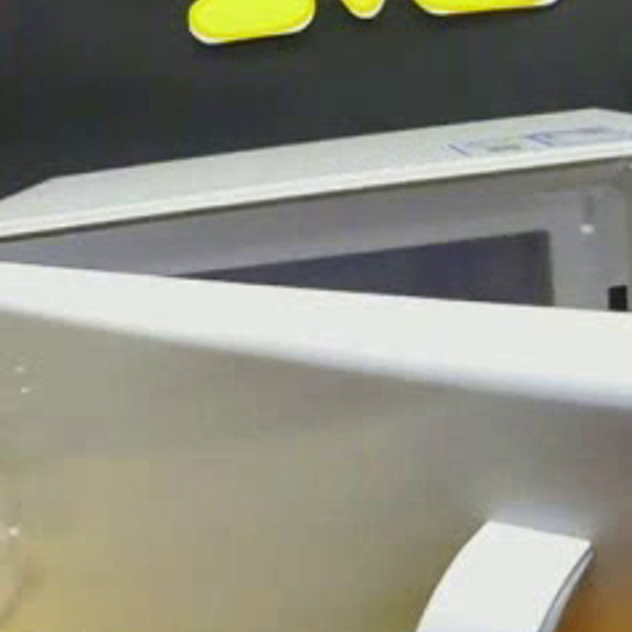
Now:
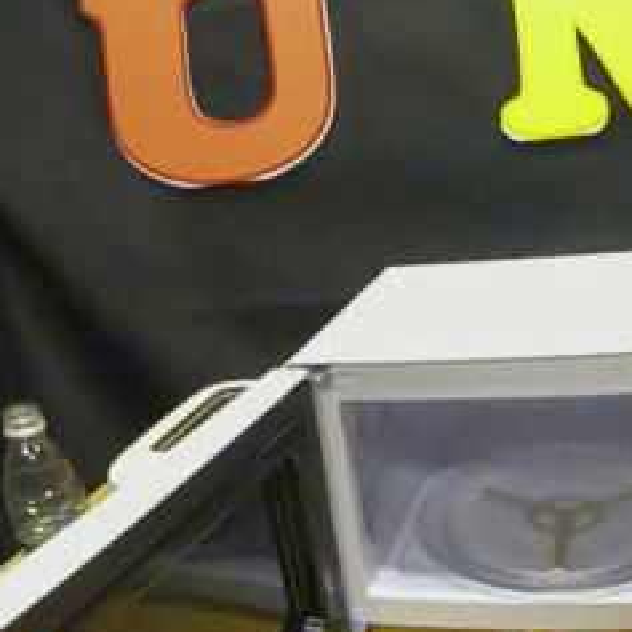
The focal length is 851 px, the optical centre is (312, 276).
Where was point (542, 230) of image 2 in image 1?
[236, 135]
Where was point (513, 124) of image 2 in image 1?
[202, 23]
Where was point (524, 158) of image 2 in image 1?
[214, 64]
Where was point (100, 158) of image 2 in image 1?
out of view
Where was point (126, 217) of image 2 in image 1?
out of view
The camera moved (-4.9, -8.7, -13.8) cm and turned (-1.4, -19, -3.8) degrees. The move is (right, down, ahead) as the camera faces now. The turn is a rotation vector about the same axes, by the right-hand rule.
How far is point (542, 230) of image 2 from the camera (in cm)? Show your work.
Match in image 1: (236, 135)
Lens distortion: too large to triangulate
Depth ≈ 85.1 cm
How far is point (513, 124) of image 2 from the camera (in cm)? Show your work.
Match in image 1: (202, 23)
Lens distortion: too large to triangulate
Depth ≈ 84.1 cm
